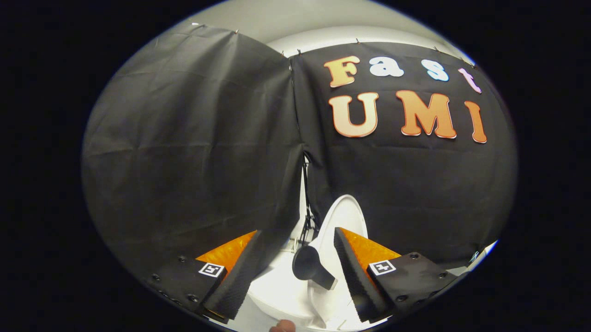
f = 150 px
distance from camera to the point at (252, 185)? 78.4 centimetres.
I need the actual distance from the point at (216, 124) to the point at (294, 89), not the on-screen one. 70.7 centimetres.
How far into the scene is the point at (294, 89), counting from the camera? 99.7 centimetres.
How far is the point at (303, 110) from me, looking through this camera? 102.2 centimetres.
